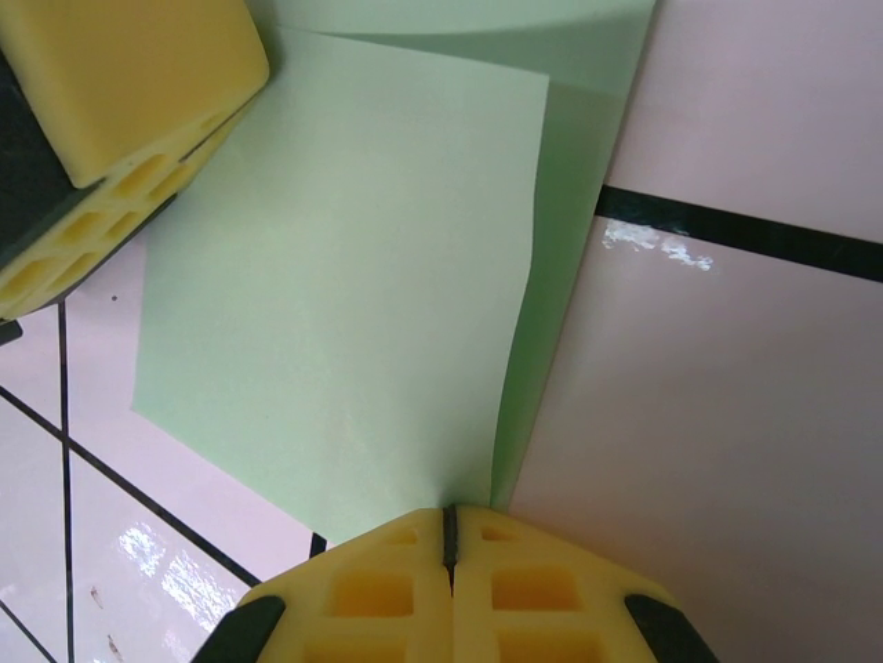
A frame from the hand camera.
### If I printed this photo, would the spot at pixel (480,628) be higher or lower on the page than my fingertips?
lower

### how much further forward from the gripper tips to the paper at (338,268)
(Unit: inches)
1

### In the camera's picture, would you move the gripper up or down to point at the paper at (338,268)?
up

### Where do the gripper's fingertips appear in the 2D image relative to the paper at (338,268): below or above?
below

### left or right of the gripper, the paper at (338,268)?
left

